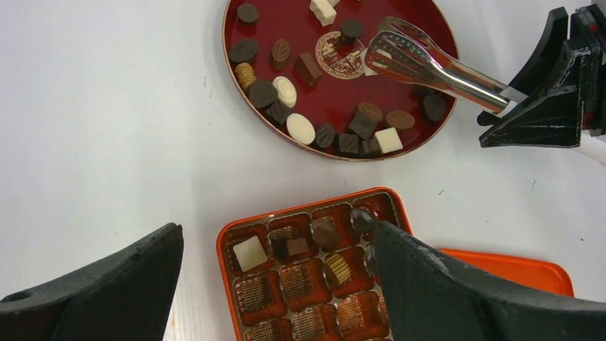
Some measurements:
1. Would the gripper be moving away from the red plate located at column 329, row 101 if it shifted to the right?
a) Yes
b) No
b
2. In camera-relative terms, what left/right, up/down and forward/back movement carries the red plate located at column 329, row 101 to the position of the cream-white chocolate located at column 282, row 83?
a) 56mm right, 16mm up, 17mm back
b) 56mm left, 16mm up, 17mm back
b
